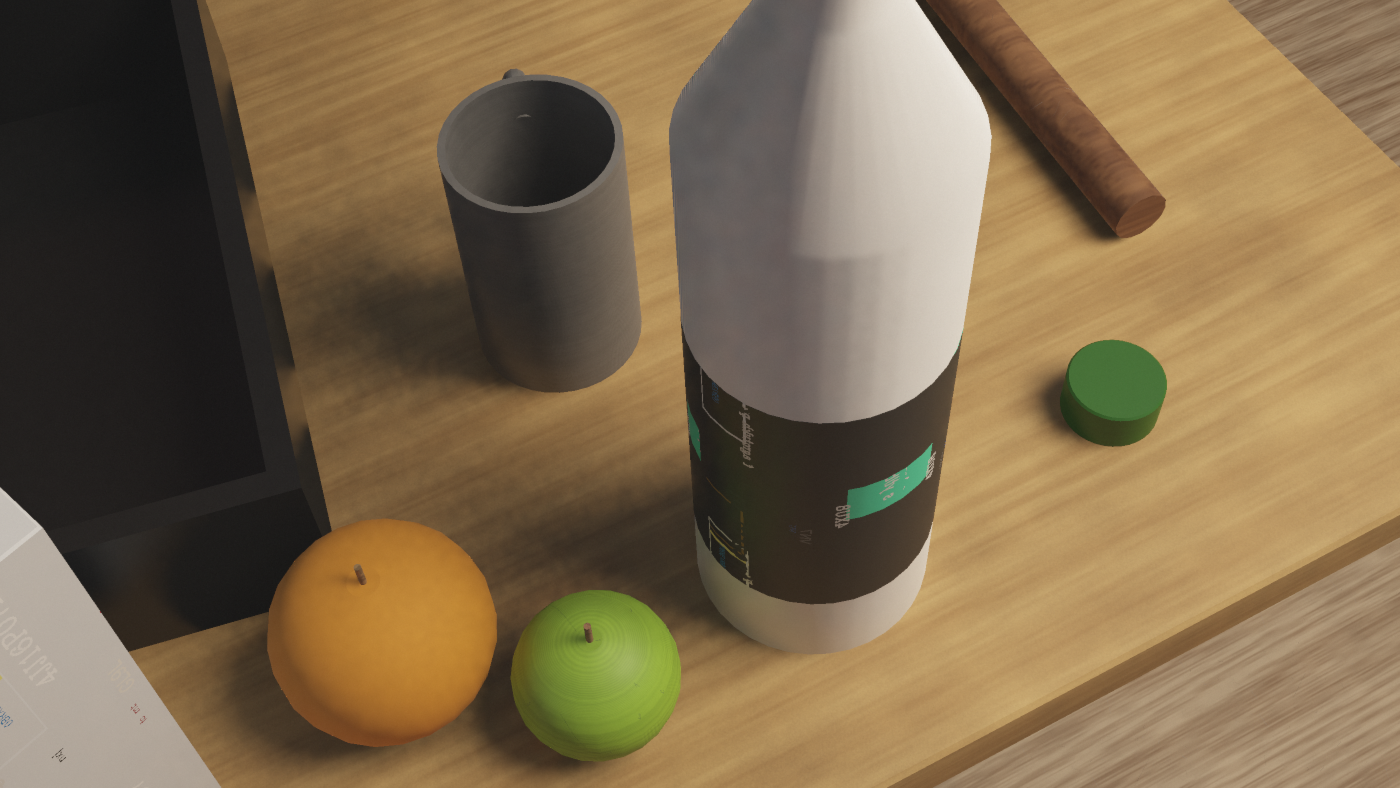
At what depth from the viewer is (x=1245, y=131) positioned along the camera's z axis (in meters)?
0.780

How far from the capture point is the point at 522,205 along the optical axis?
710 millimetres

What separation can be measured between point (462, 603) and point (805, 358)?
171 millimetres

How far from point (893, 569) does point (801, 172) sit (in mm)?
207

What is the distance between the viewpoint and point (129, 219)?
767 millimetres

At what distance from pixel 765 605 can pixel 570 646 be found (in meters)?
0.075

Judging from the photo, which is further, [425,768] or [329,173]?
[329,173]

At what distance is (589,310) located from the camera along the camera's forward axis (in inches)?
26.48

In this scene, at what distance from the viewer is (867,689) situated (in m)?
0.632

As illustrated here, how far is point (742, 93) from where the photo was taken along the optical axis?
0.441 metres

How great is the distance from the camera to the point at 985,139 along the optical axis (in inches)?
18.35

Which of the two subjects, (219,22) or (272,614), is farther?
(219,22)

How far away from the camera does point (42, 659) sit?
0.480 meters

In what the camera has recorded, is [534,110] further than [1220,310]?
No

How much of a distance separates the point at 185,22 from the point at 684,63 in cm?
22.6

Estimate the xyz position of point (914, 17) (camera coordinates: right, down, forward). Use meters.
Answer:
(0.054, -0.094, 0.434)

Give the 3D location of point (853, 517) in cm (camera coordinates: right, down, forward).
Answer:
(5.0, 4.0, 56.0)
